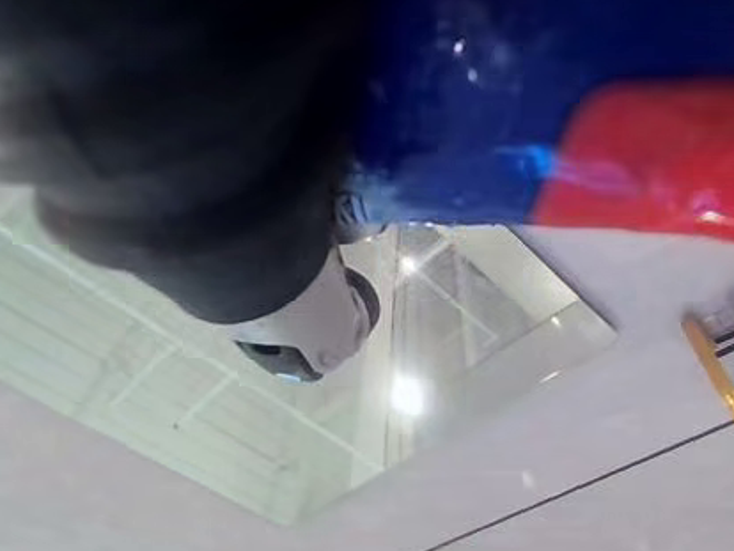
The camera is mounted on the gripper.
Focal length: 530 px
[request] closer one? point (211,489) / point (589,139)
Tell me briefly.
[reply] Going with point (589,139).
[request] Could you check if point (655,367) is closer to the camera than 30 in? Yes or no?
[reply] yes
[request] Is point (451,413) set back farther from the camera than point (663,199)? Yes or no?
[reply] yes
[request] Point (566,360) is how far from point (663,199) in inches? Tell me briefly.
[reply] Close to 21 in.
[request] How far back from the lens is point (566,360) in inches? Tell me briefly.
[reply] 22 in, roughly.
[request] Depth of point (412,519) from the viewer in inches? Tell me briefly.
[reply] The depth is 30 in.
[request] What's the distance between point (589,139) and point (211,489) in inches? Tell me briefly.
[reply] I get 31 in.
